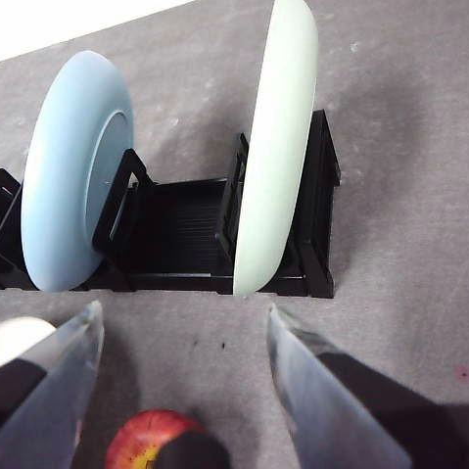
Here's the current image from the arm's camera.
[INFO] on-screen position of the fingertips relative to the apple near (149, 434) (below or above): above
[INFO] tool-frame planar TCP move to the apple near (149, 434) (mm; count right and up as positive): (-21, -135)
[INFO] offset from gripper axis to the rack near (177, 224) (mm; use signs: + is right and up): (-6, -75)
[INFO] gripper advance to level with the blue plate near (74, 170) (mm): 172
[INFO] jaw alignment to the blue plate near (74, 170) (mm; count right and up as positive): (-72, 5)
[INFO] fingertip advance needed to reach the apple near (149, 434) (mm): 88
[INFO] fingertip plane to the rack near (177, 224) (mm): 287
